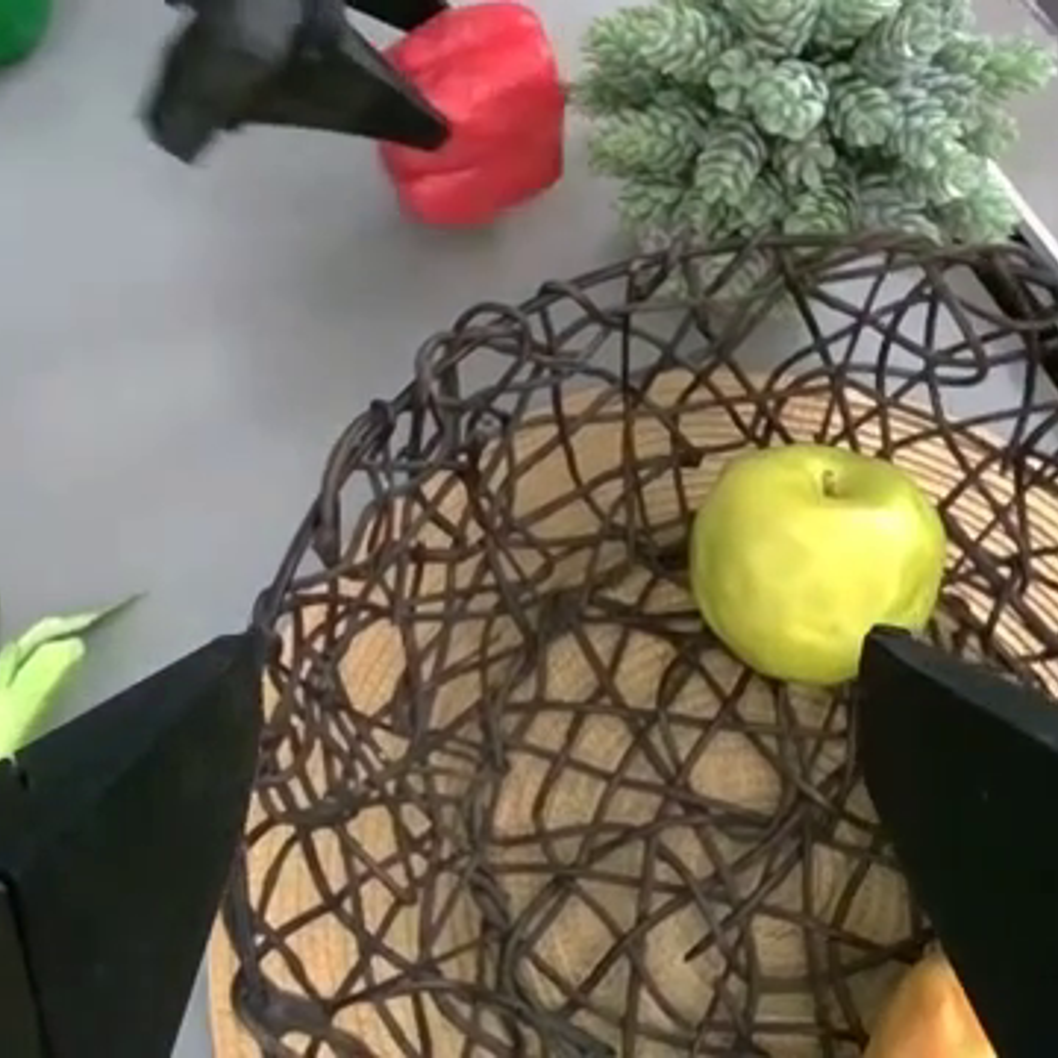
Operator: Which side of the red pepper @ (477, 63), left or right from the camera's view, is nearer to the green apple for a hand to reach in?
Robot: Right.
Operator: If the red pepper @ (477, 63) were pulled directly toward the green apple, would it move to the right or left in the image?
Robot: Right.
